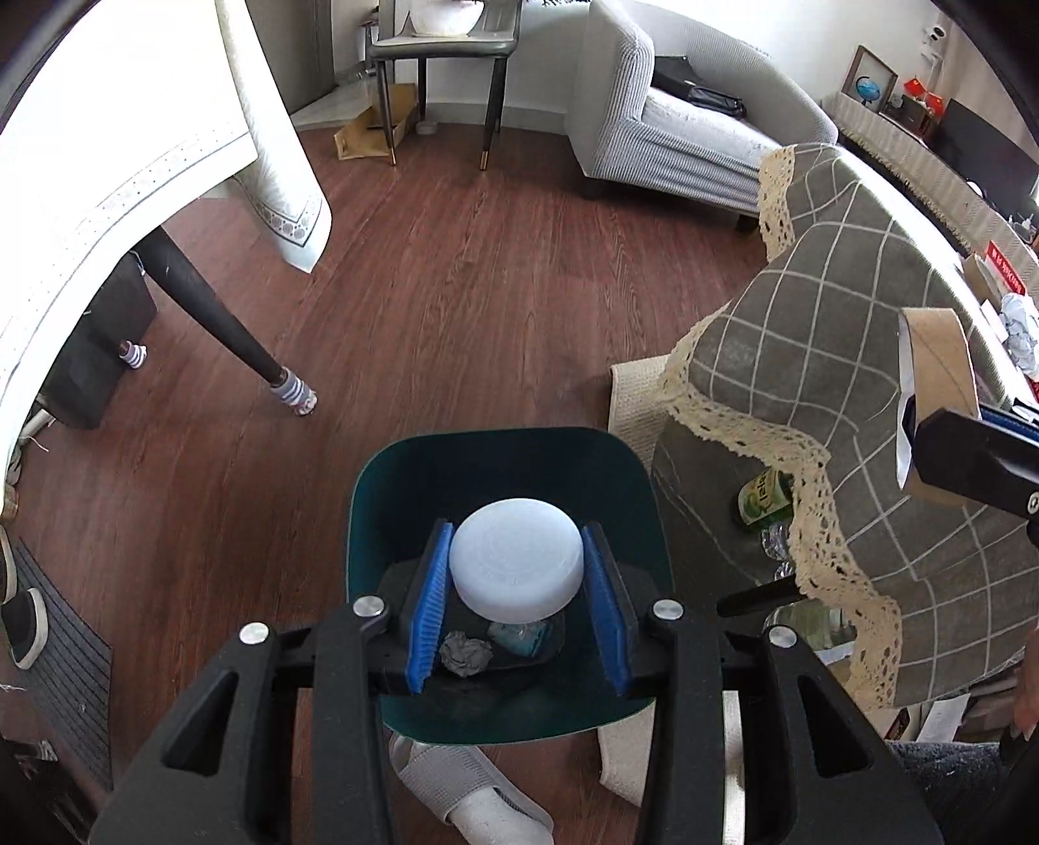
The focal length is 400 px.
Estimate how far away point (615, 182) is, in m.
1.07
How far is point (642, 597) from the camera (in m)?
0.08
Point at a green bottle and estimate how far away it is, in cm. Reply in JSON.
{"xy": [760, 498], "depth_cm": 38.4}
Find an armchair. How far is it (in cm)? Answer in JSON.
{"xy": [682, 124], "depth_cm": 69.4}
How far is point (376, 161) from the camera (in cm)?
103.7
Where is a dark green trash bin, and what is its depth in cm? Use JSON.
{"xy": [403, 481], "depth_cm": 32.3}
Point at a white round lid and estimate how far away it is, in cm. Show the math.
Location: (517, 567)
Endpoints: (458, 526), (566, 605)
Span in pixels = sqrt((566 - 458)**2 + (605 - 526)**2) = 134 px
True span ~ 3.8 cm
Depth = focal length * true span / span in pixels = 400 * 3.8 / 134 = 11.3 cm
